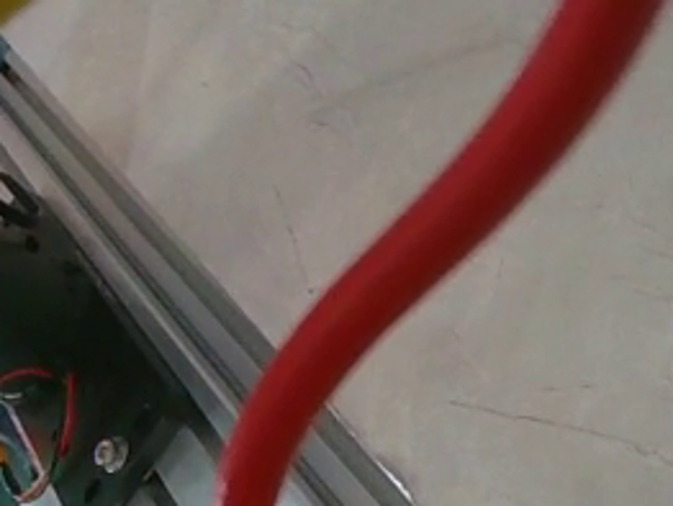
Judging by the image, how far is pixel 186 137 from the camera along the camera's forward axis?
439 millimetres

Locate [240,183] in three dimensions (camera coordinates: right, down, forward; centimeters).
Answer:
(-3.9, -2.7, 40.1)

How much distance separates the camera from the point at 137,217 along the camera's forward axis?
1.450 feet

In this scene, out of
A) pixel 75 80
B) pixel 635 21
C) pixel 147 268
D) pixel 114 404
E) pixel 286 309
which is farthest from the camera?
pixel 75 80

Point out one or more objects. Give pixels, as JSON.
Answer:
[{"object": "red plastic-sheathed wire", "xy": [504, 173]}]

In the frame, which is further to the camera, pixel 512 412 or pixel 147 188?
pixel 147 188

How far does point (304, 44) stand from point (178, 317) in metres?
0.12

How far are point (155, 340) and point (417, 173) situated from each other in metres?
0.13

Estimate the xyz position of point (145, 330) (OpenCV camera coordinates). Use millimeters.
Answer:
(-78, 31, 405)

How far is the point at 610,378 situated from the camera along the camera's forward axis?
26.8cm

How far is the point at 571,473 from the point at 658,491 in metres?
0.02

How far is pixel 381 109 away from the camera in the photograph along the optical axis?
0.36 meters

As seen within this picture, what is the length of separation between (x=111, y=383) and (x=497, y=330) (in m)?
0.17

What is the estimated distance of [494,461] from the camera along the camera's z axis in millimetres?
280

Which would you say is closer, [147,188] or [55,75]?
[147,188]

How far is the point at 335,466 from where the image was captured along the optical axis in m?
0.31

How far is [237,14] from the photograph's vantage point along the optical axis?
446 millimetres

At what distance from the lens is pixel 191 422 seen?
0.37 m
